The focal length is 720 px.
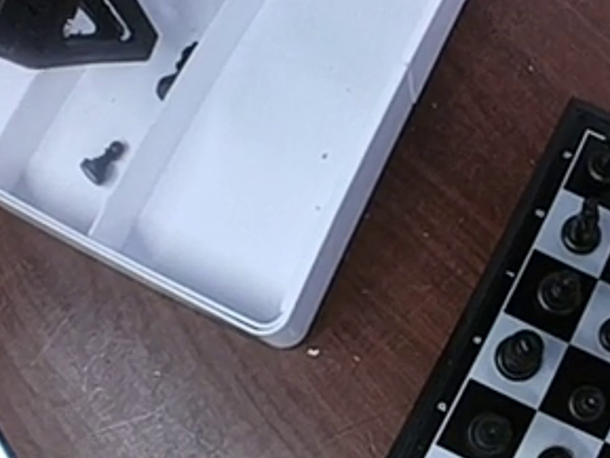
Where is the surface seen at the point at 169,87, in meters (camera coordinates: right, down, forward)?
(-0.072, -0.072, 0.366)

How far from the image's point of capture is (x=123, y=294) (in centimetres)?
34.8

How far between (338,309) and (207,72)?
0.14m

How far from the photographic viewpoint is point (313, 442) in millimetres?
310

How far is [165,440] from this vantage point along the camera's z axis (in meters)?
0.32

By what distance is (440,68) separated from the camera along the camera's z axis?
0.35 m

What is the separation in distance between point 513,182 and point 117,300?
0.20 metres

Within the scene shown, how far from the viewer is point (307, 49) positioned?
0.37m

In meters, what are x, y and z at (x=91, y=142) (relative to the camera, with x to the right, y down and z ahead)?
(-0.116, -0.045, 0.375)

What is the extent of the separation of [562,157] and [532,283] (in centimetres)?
6.2

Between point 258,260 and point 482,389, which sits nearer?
point 482,389

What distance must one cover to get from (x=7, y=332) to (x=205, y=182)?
0.13 metres

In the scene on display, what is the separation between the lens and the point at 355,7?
37.0 cm

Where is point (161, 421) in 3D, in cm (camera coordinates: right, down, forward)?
(-6.9, 8.9, 32.5)

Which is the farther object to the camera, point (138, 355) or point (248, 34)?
point (248, 34)

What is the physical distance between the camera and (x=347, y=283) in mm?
329

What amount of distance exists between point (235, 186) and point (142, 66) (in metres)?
0.09

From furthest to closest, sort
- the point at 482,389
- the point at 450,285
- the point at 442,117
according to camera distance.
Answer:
the point at 442,117, the point at 450,285, the point at 482,389

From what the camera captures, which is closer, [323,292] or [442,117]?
[323,292]

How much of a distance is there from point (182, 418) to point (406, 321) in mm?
113

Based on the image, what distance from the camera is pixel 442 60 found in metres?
0.35

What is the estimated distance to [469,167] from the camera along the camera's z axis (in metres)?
0.33

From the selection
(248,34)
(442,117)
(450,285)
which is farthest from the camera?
(248,34)
